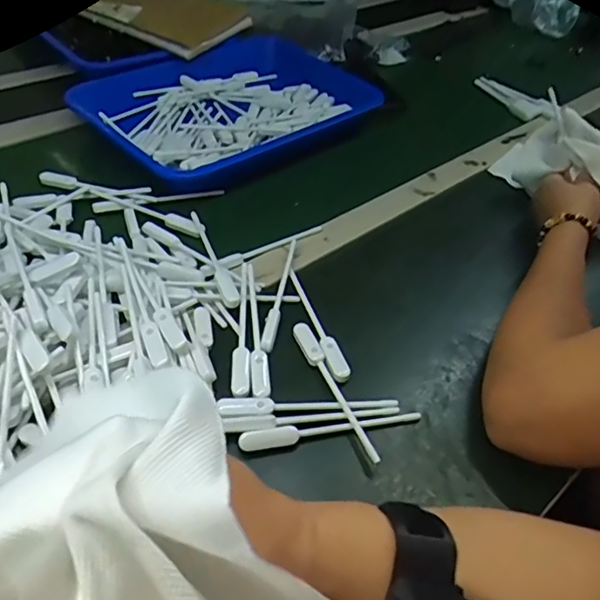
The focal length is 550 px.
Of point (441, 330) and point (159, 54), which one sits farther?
point (159, 54)

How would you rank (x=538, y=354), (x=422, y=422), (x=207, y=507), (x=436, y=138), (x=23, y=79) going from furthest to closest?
(x=436, y=138) → (x=23, y=79) → (x=422, y=422) → (x=538, y=354) → (x=207, y=507)

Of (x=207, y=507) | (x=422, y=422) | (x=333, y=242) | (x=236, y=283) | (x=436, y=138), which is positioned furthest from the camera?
(x=436, y=138)

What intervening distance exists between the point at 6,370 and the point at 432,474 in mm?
312

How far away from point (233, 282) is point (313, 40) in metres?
0.63

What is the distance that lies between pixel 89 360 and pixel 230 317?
12.7 centimetres

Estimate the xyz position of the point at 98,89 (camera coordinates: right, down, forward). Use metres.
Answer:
(-0.275, -0.288, 0.748)

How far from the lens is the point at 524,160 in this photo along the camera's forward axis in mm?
669

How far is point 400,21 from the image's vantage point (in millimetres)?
1333

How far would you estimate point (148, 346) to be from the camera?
431mm

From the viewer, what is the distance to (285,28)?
3.275ft

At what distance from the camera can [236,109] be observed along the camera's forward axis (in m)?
0.77

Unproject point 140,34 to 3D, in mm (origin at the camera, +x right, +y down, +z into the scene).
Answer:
(-234, -390, 806)

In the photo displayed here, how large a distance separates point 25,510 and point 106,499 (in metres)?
0.04

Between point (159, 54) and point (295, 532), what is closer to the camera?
point (295, 532)

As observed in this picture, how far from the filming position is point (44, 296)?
454 millimetres

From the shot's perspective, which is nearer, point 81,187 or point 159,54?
point 81,187

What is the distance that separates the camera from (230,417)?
1.350 ft

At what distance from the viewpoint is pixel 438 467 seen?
0.41 m

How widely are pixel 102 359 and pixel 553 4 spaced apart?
1309mm

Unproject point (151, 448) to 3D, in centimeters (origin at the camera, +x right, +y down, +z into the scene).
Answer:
(-6.2, 6.2, 22.8)

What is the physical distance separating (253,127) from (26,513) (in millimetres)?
602

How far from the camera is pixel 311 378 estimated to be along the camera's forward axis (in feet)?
1.50
